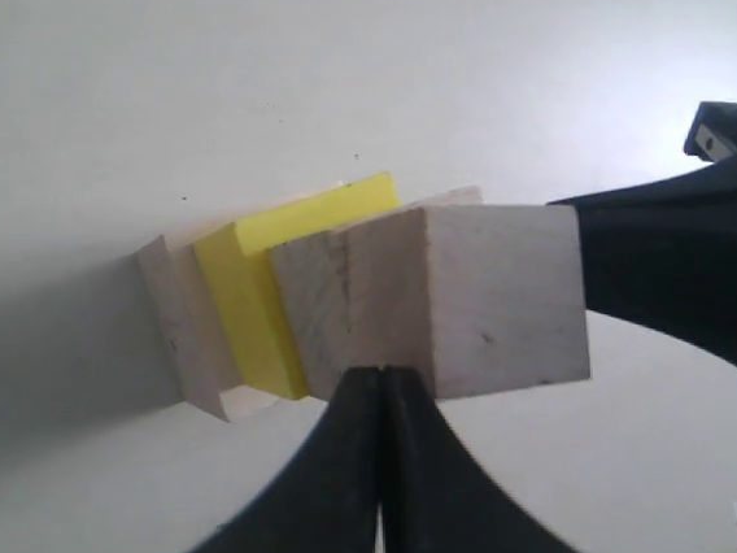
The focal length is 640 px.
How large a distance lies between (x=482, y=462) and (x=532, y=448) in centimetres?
4.1

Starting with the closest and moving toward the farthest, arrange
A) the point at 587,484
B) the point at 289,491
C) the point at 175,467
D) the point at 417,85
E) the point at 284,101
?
the point at 289,491
the point at 175,467
the point at 284,101
the point at 417,85
the point at 587,484

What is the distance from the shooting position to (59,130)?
301mm

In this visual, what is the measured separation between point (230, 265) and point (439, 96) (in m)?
0.238

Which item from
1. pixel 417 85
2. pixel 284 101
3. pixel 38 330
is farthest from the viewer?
pixel 417 85

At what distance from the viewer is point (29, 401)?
29.0 cm

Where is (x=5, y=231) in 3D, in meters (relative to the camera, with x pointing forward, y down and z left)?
(0.289, -0.020, 0.161)

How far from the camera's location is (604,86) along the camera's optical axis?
47.1 centimetres

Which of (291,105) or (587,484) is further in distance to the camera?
(587,484)

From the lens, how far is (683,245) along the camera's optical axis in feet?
0.432

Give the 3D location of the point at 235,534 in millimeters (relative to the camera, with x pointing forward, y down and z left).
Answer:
(68, 26, 14)

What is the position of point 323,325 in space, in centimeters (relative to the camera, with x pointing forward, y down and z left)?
(17.4, 1.3, 1.2)

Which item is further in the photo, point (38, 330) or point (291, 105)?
point (291, 105)

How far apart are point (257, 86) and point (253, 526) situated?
1.017ft

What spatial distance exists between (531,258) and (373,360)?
4.5 centimetres

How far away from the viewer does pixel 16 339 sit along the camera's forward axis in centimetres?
28.9

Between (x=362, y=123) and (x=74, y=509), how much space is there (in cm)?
24.5

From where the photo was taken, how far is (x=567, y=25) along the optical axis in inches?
18.04

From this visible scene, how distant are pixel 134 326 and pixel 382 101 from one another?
190 mm

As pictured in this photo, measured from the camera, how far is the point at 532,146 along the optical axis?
436mm

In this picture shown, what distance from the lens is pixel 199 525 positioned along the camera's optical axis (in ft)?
1.053

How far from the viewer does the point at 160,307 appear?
300mm

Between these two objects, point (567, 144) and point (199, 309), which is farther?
point (567, 144)
